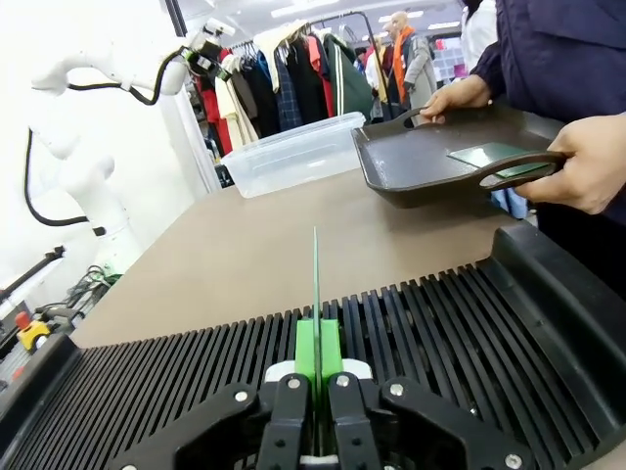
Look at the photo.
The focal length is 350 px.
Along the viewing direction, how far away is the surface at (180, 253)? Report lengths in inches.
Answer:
22.7 inches
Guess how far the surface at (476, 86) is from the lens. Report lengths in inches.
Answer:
21.6 inches
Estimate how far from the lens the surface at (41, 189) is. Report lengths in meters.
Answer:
1.855 meters
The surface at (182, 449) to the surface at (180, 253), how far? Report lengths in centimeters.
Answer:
53.9 centimeters
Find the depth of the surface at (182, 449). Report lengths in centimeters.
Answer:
7.6 centimeters
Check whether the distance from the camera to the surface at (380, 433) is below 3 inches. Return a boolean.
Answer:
false
